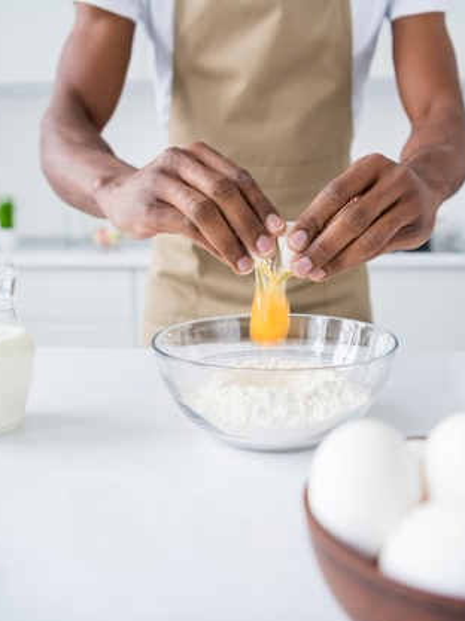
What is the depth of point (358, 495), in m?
0.304
